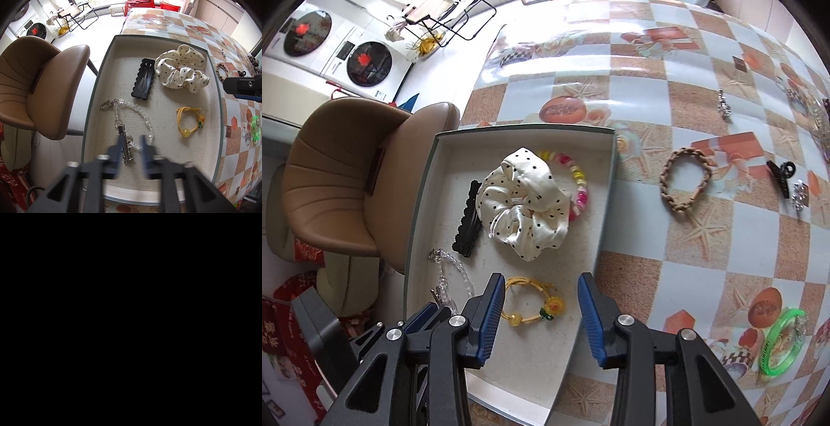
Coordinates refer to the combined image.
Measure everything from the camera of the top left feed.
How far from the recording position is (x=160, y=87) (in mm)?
165

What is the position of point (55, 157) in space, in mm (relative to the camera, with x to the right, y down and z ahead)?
(-755, 450, 713)

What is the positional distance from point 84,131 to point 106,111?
5.1 cm

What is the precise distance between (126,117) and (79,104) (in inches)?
31.31

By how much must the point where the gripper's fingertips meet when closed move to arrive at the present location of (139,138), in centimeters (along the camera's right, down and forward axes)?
(1.1, 0.5, 1.9)

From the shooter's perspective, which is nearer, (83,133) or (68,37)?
(83,133)

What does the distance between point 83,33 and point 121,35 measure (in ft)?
5.13

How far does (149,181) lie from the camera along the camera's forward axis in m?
0.13

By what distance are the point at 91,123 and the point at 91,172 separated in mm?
87

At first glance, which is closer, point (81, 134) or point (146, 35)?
point (146, 35)

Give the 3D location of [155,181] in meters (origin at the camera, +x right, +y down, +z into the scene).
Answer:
(0.038, 0.113, 0.133)

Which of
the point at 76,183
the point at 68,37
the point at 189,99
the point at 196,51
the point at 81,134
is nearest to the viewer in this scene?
the point at 76,183

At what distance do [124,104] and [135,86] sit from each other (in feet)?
0.11

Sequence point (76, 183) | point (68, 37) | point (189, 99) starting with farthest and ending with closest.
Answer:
point (68, 37) > point (189, 99) > point (76, 183)

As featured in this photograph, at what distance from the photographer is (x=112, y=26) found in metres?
1.04

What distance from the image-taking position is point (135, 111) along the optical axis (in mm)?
159

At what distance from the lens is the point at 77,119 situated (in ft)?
2.55

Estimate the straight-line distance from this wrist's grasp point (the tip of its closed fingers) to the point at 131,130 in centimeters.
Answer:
2.4

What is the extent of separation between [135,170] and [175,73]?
167mm

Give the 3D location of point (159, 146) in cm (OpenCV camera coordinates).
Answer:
(4.1, 5.2, 14.5)

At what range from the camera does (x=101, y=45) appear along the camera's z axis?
3.134ft

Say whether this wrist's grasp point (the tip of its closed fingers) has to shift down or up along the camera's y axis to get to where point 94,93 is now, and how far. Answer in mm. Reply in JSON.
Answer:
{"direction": "up", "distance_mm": 62}

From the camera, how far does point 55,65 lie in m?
0.37

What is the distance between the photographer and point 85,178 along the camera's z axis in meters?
0.06

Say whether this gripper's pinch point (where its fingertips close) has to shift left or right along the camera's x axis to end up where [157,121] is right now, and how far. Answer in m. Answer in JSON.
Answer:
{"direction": "right", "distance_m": 0.040}

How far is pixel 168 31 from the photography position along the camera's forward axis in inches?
8.24

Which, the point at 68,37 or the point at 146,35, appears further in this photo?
the point at 68,37
